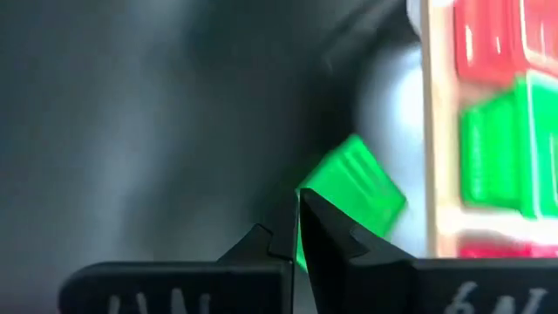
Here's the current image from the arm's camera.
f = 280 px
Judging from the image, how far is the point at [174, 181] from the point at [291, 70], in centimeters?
19.7
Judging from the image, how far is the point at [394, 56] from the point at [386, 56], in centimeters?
1.6
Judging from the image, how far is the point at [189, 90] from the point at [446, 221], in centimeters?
28.8
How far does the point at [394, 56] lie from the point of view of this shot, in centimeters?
43.7
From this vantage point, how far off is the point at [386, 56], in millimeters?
431
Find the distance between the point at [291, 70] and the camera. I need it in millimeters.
367
